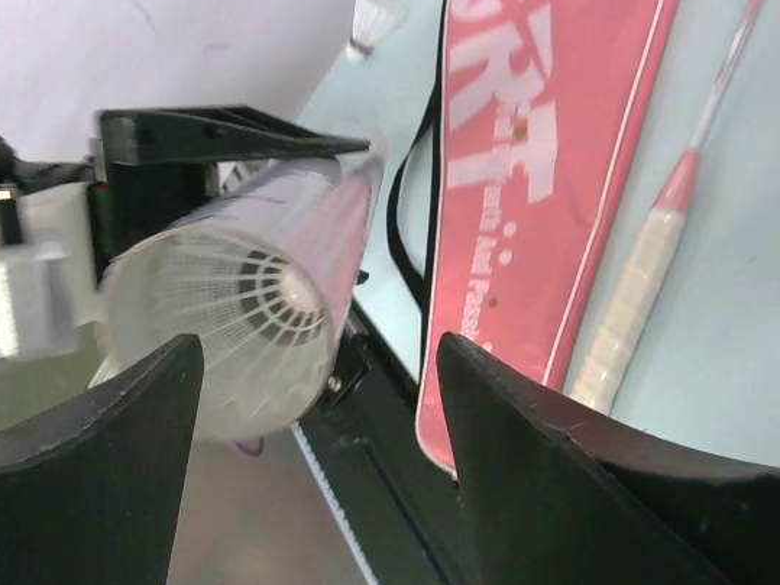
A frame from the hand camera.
the pale handle at (x=653, y=252) side relative to gripper (left/right) - right
forward gap from the gripper tips along the gripper's pointing direction to the pale handle at (x=653, y=252) - 6.6 inches
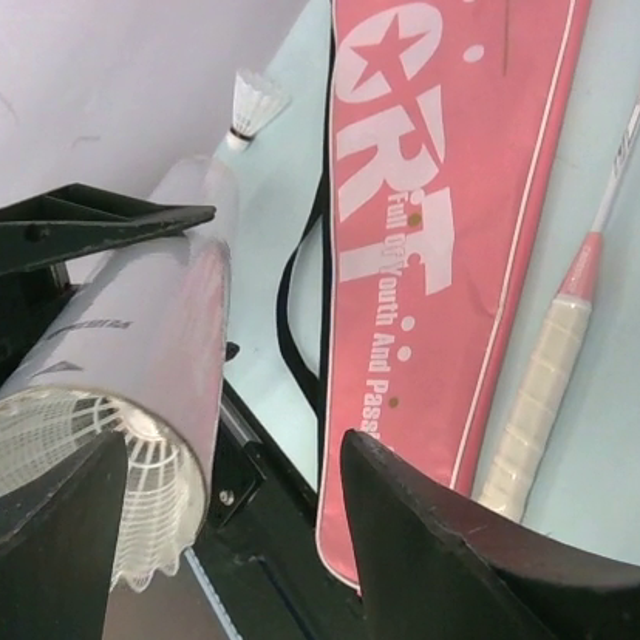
the pale handle at (x=520, y=449) side relative to gripper (left/right) - right
forward gap from the gripper tips along the gripper's pointing direction to the pale handle at (x=520, y=449) - 4.7 inches
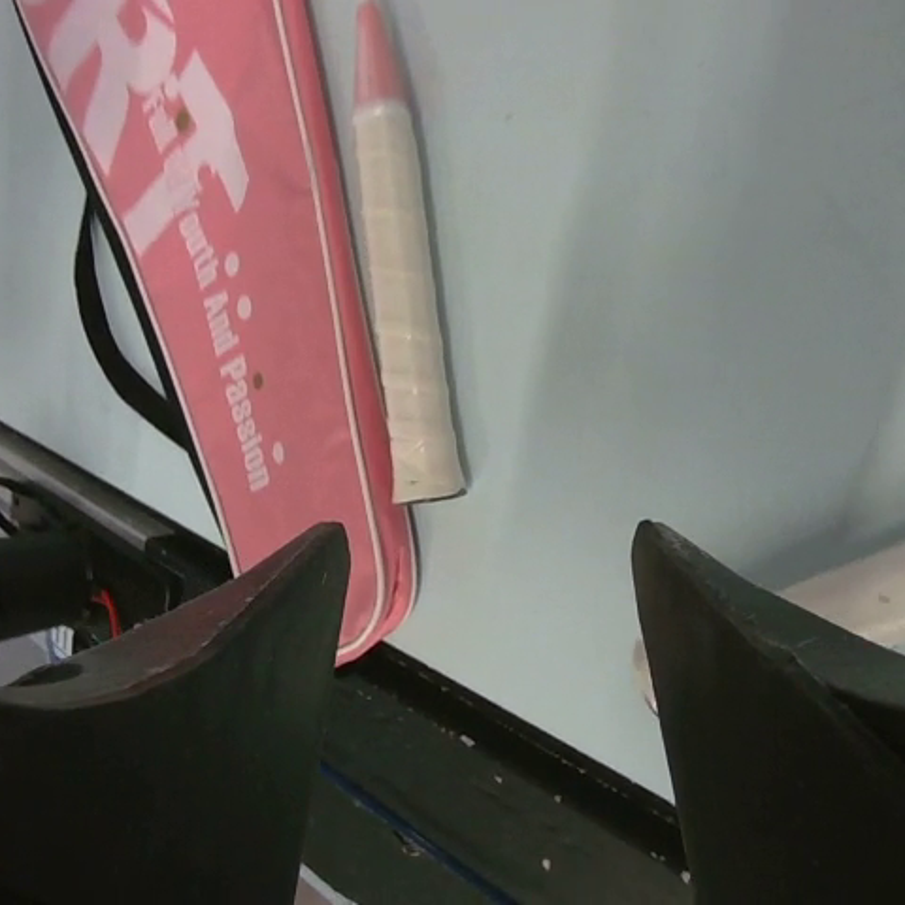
the racket handle at (x=404, y=315) side relative to gripper (left/right) - left
forward gap from the gripper tips along the gripper's pointing direction to the bag at (x=191, y=104) - 11.7 inches
